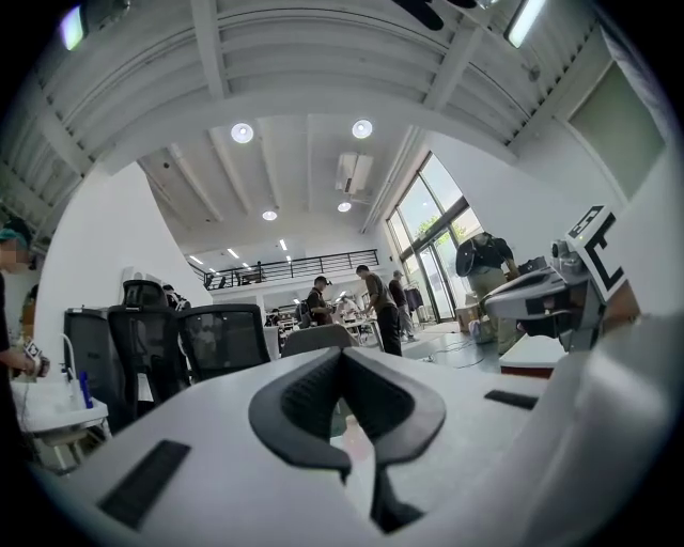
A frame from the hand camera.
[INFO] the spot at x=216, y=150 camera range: 327.6 cm
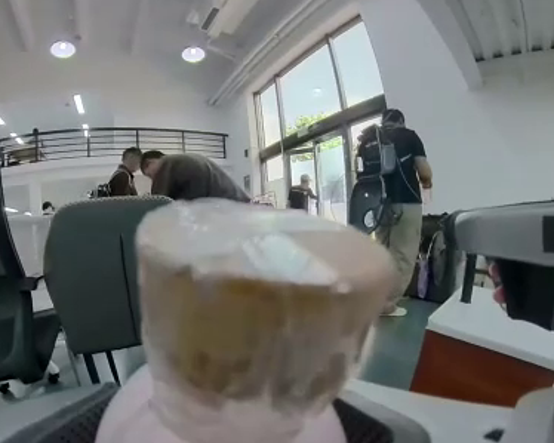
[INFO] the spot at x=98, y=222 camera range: 39.1 cm
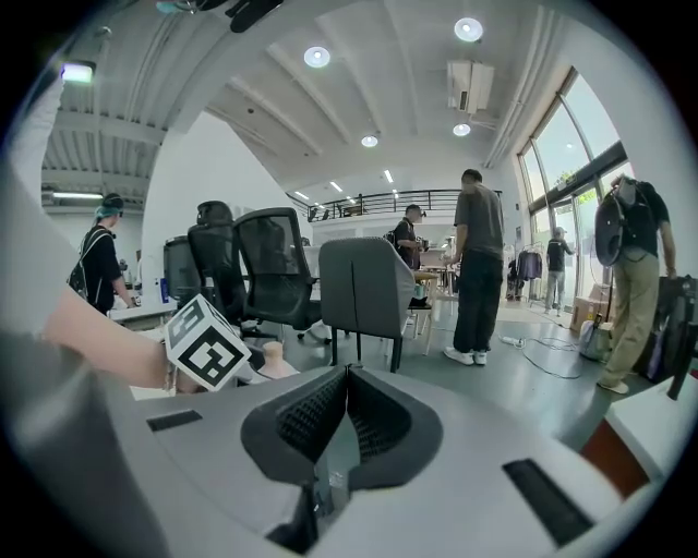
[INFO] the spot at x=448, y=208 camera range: 502.7 cm
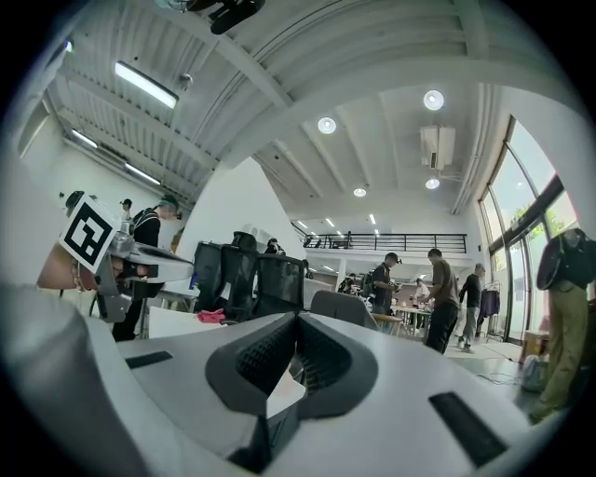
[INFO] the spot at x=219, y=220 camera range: 225.5 cm
